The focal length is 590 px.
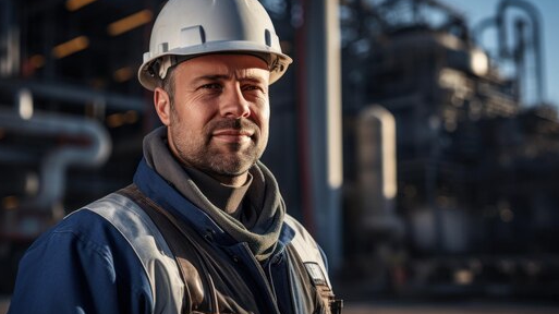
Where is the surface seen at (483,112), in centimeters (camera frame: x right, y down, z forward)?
(1101, -238, 3234)

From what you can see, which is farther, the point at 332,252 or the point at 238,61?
the point at 332,252

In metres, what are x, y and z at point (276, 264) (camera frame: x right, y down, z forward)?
(-0.01, 0.35, 1.92)

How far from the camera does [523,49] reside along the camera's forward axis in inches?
1458

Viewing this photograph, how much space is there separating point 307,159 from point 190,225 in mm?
16046

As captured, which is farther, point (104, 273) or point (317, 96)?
point (317, 96)

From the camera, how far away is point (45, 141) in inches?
860

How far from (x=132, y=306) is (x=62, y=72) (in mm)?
30600

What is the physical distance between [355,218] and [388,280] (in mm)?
6668

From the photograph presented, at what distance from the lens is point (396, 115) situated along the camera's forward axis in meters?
30.8

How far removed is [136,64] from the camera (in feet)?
81.8

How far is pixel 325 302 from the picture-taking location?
202 centimetres

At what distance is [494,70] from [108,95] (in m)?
23.3

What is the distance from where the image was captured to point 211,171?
1.85 m

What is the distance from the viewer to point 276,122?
19.0 metres

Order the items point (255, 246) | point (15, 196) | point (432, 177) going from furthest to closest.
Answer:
1. point (432, 177)
2. point (15, 196)
3. point (255, 246)

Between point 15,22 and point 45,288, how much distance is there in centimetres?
2321

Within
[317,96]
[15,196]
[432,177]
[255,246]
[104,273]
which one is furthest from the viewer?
[432,177]

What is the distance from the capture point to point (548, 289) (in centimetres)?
1769

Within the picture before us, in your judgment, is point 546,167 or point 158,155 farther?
point 546,167

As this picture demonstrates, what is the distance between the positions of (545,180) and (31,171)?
854 inches

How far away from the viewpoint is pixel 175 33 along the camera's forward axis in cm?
191

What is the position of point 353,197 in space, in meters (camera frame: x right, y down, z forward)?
(3.12, 1.72, 25.03)
